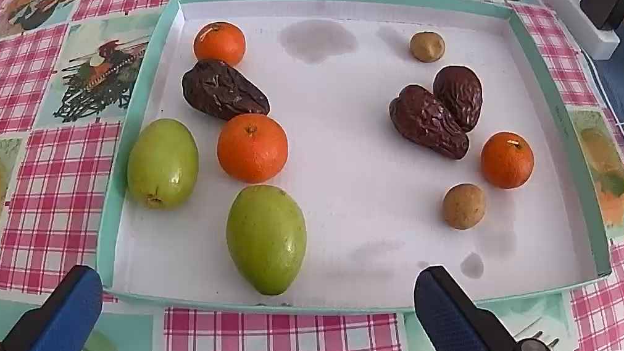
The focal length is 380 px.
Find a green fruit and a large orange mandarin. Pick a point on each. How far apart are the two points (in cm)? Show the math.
Green fruit: at (265, 223), depth ≈ 16.7 cm
Large orange mandarin: at (252, 148), depth ≈ 19.0 cm
Gap in the image plane ≈ 3.5 cm
Depth gap = 19.0 − 16.7 = 2.3 cm
Total distance = √(gap in the image plane² + depth gap²) = √(3.5² + 2.3²) = 4.2 cm
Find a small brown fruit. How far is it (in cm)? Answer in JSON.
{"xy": [465, 204], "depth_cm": 17.5}
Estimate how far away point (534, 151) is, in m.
0.21
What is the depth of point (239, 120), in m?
0.20
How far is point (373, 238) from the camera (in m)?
0.19
